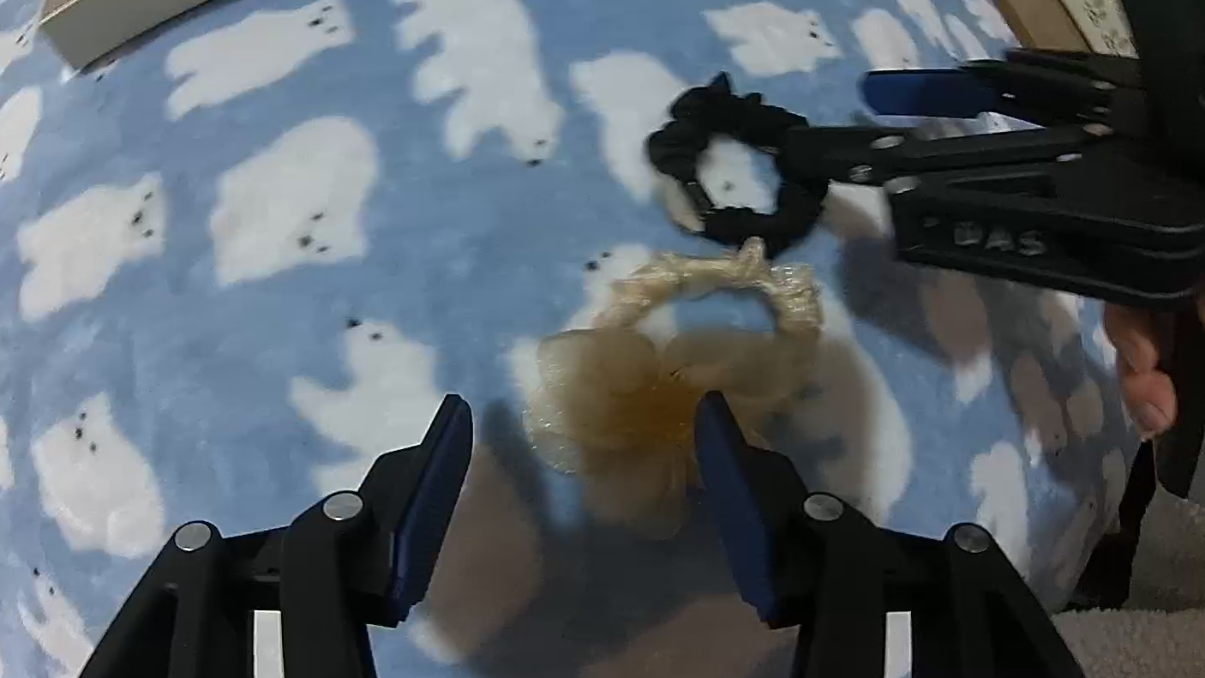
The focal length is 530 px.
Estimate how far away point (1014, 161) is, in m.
0.094
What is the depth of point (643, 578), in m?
0.138
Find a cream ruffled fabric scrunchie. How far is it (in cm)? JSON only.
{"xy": [612, 411], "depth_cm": 13.4}
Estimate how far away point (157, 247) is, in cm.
12.8
